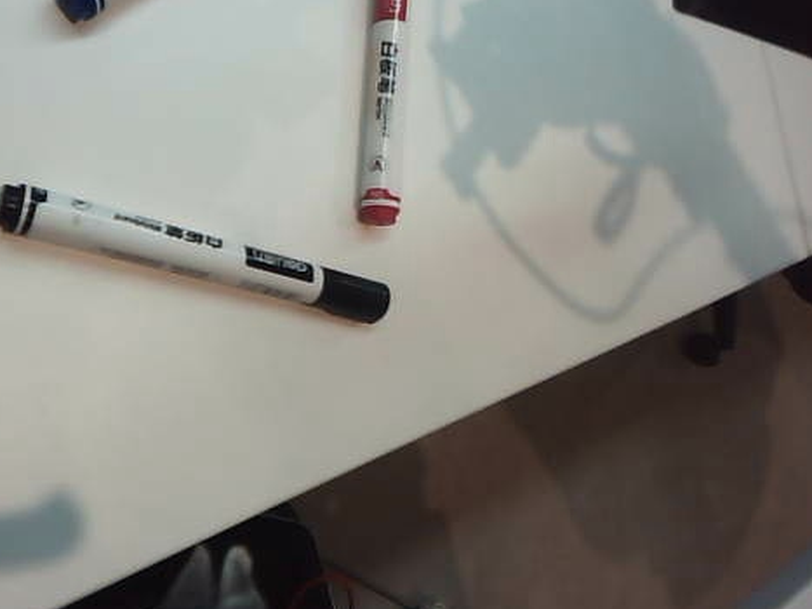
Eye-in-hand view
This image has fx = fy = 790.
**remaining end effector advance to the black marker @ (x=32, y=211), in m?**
0.153

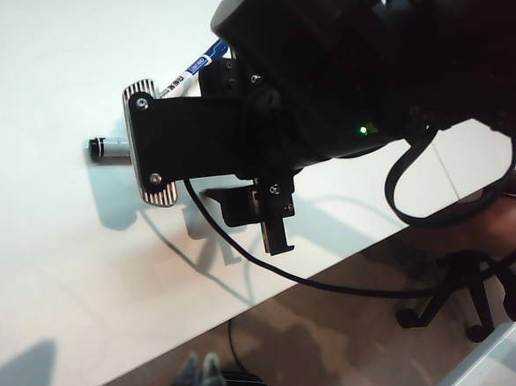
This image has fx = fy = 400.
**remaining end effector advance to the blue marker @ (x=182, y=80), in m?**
0.325

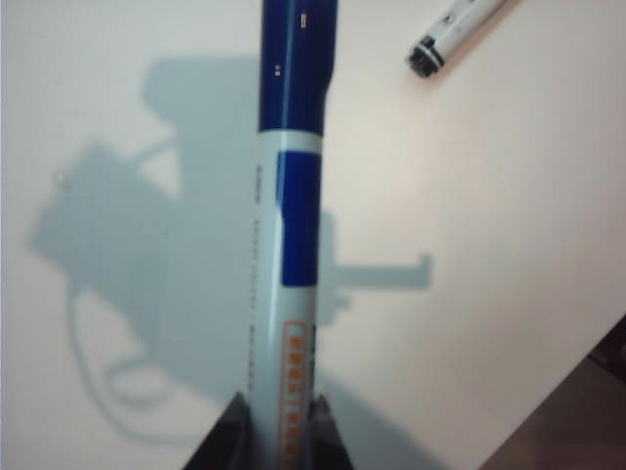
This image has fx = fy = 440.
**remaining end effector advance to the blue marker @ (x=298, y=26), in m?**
0.022

